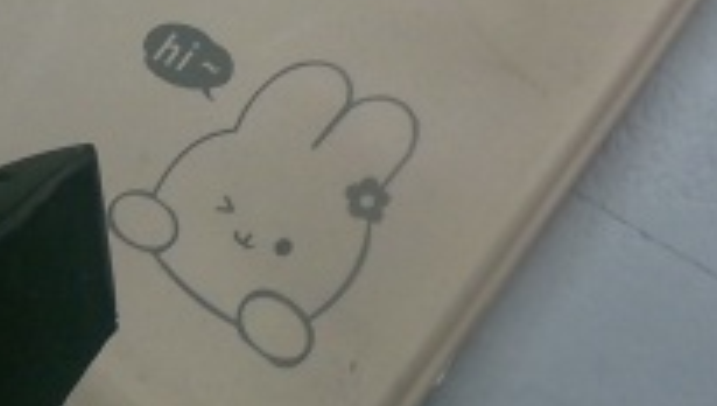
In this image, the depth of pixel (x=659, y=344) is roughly one hundred seventy millimetres.
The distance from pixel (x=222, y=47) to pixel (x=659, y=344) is one hundred forty-two millimetres.
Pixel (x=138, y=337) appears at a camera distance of one hundred ninety-one millimetres.
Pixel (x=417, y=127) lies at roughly one hundred ninety-nine millimetres from the camera.
